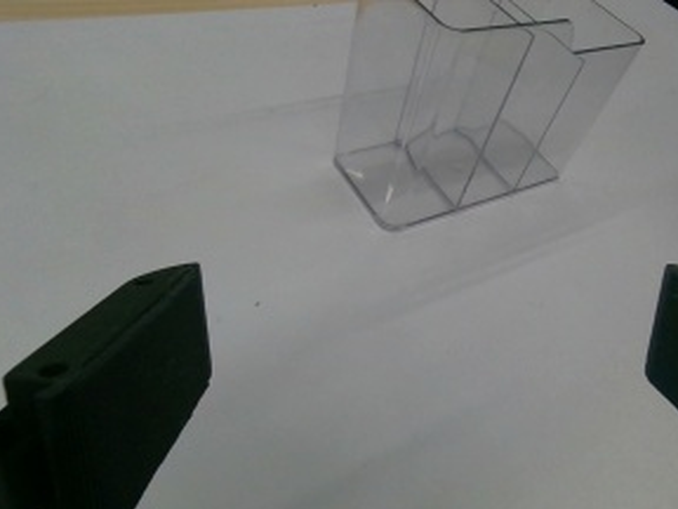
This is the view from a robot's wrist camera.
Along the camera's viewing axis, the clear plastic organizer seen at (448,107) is 20 cm out.
